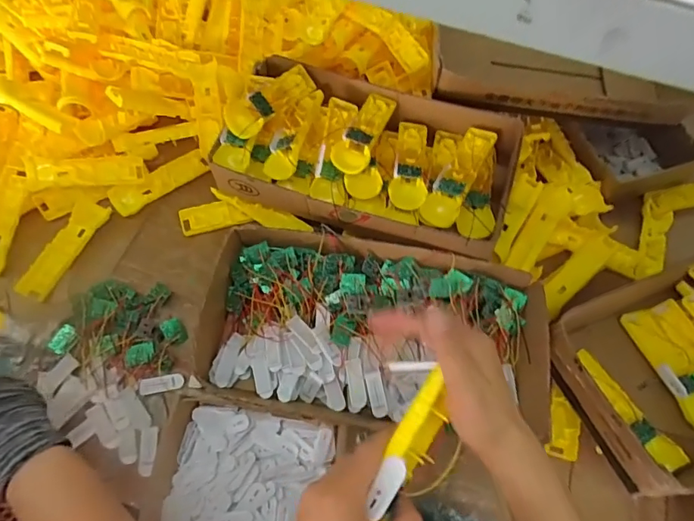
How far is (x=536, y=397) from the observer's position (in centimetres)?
56.8

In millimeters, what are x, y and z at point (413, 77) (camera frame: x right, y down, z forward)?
(108, -298, 757)

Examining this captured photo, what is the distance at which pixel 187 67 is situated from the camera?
0.740 metres

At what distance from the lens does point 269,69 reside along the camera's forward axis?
71.2 centimetres

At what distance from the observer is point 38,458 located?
410mm

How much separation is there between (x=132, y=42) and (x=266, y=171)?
352 mm

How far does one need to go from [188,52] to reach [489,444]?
0.731m

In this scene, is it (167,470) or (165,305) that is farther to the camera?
(165,305)

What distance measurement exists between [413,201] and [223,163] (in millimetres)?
266

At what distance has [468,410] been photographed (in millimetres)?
322

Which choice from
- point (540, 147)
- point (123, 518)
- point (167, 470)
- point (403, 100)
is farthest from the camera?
point (540, 147)

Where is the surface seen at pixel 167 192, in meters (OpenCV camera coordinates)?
(-0.279, -0.105, 0.723)

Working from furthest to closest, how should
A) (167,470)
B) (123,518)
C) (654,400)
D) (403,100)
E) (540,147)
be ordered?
1. (540,147)
2. (403,100)
3. (654,400)
4. (167,470)
5. (123,518)

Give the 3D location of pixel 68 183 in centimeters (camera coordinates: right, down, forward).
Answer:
(-40.3, -11.1, 67.2)

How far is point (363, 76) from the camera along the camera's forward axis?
77.3 cm

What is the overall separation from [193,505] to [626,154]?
833mm

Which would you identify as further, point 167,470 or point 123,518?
point 167,470

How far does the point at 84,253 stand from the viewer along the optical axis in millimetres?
669

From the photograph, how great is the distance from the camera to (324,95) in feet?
2.317

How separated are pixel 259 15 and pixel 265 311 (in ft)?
1.702

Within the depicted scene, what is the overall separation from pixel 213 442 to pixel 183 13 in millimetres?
698

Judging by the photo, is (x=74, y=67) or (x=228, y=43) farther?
(x=228, y=43)

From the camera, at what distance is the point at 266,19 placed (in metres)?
0.801
